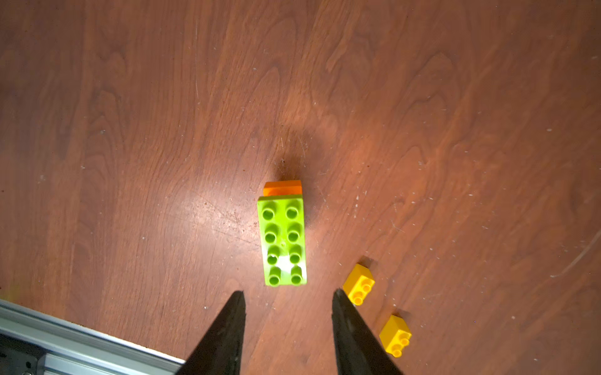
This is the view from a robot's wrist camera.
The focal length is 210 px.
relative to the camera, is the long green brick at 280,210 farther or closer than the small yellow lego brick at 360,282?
Closer.
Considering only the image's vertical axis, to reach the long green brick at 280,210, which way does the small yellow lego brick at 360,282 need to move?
Up.
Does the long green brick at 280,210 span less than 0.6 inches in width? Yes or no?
No.
